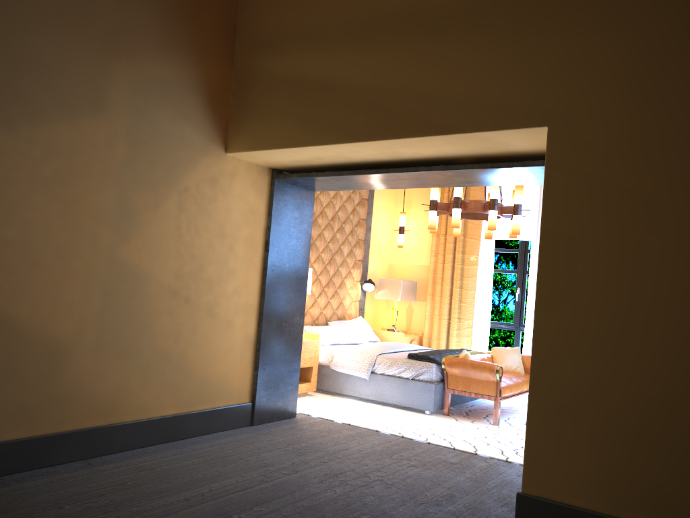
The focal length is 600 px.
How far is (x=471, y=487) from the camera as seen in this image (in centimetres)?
388

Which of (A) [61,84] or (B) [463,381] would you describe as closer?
(A) [61,84]

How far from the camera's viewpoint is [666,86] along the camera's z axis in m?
2.99

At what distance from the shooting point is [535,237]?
26.2ft

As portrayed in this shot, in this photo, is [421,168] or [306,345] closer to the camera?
[421,168]

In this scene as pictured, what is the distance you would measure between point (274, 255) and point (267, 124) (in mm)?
1189

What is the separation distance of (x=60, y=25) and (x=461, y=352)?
5.18m

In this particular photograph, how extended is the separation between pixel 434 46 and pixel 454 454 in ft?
9.86

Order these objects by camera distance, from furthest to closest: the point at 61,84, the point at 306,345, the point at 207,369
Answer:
the point at 306,345
the point at 207,369
the point at 61,84

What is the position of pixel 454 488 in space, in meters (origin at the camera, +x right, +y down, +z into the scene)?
(0.70, 1.39, 3.83)

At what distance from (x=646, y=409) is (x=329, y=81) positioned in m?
2.84

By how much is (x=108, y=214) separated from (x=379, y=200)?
219 inches

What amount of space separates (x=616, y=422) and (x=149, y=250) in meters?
3.08

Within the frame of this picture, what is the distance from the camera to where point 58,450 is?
364 centimetres

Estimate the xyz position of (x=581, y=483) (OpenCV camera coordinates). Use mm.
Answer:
(1214, 1087, 3071)

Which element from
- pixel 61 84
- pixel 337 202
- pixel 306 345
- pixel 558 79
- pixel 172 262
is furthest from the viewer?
pixel 337 202

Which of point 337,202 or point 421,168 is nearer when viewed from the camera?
point 421,168

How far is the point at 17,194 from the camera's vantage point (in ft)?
11.1

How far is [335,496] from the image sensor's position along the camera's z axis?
350cm

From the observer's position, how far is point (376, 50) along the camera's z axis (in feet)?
13.0

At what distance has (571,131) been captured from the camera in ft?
10.6

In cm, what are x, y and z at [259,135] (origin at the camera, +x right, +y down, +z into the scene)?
(-64, -103, 451)

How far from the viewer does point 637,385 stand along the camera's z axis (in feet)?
9.71
